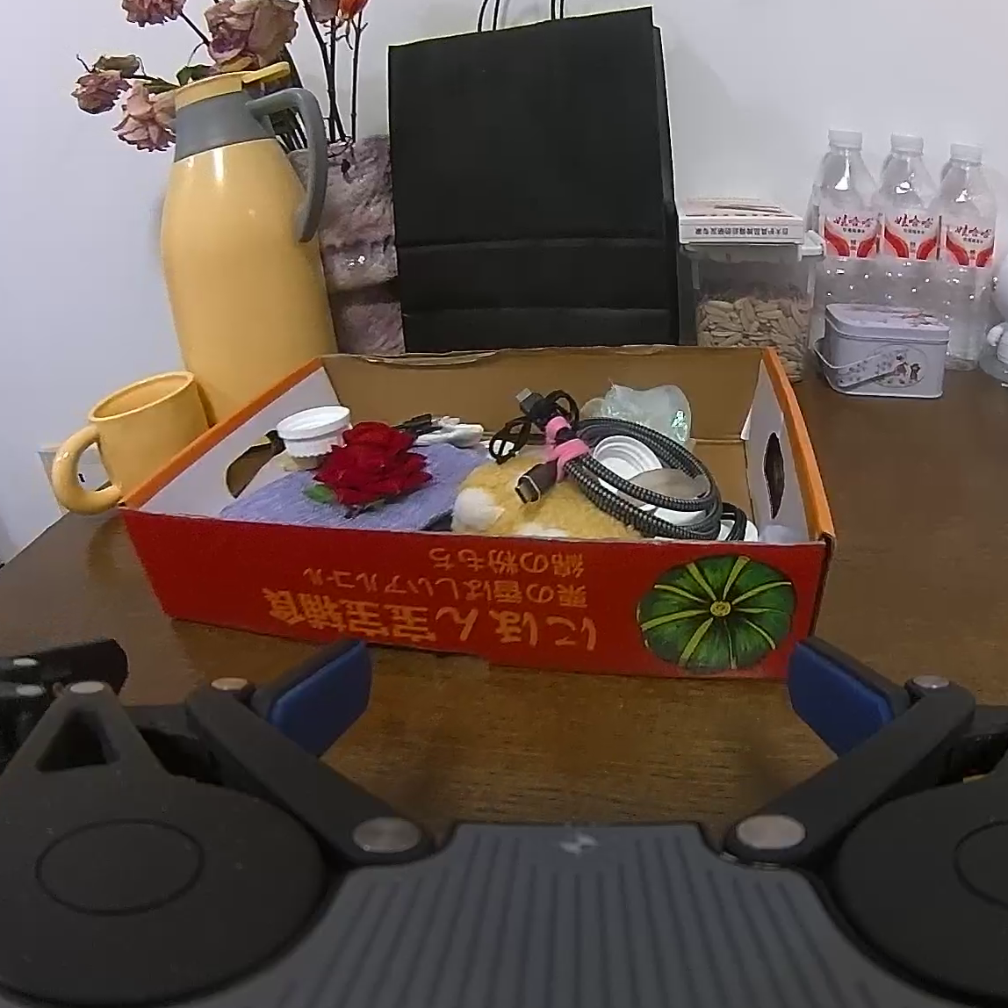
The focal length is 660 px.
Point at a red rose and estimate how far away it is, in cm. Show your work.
Location: (374, 458)
Edges: (325, 488), (413, 444)
Span in the image = sqrt((413 - 325)^2 + (488 - 444)^2) = 98 px
Actual span: about 5.2 cm
Distance = focal length * actual span / span in the image = 660 * 5.2 / 98 = 35.0 cm
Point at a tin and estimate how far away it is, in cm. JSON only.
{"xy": [883, 349], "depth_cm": 50.3}
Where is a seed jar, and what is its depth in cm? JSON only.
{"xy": [747, 301], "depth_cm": 52.7}
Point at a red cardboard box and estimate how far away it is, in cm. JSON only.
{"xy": [460, 599], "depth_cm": 25.5}
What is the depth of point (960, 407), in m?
0.494
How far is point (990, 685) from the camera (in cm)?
23.6
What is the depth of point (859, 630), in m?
0.280
